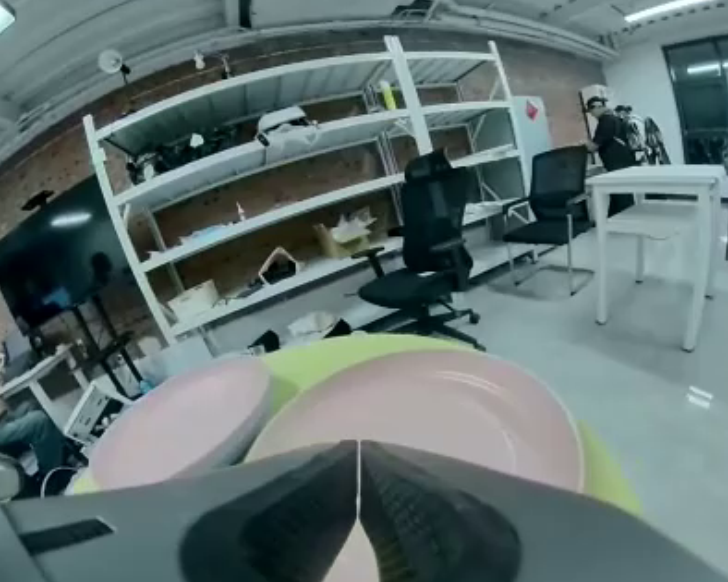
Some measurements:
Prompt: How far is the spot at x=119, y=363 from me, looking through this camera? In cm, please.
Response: 185 centimeters

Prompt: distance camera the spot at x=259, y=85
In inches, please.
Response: 59 inches

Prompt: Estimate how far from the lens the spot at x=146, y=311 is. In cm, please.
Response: 195 centimeters

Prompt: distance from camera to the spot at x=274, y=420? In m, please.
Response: 0.24 meters

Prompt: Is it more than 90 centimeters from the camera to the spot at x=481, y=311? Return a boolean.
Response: True

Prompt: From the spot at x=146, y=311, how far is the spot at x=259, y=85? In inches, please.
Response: 75 inches

